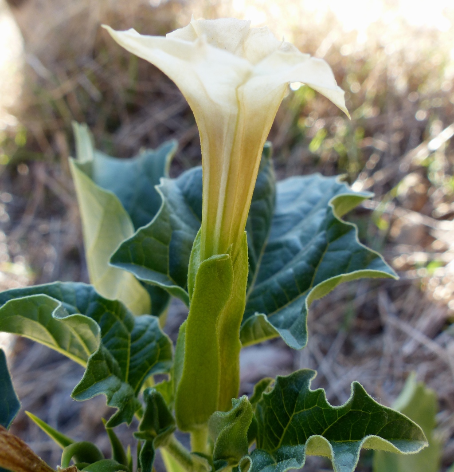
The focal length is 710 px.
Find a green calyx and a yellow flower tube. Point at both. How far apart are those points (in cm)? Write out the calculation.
Green calyx: pixel (211, 339), depth ≈ 12.9 cm
Yellow flower tube: pixel (229, 107), depth ≈ 11.3 cm
Offset across the image ≈ 4.0 cm
Depth offset = 12.9 - 11.3 = 1.6 cm
Total distance = √(offset across the image² + depth offset²) = √(4.0² + 1.6²) = 4.3 cm
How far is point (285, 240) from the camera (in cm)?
17.6
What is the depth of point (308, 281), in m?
0.160
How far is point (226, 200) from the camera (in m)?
0.123
